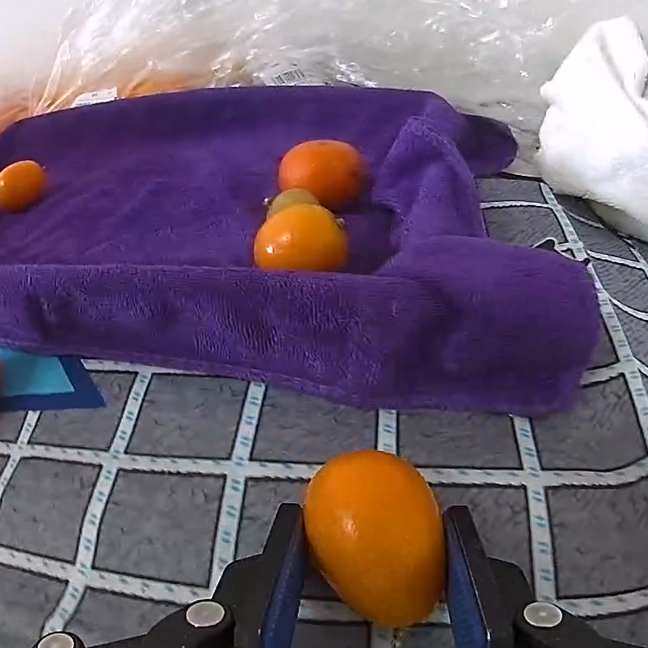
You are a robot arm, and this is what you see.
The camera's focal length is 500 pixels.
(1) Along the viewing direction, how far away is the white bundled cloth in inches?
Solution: 7.6 inches
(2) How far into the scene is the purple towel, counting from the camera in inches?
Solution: 5.6 inches
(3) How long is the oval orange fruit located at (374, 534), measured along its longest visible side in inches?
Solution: 1.6 inches
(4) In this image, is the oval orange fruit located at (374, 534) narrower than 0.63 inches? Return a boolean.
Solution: False
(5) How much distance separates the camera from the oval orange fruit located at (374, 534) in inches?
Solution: 3.9 inches
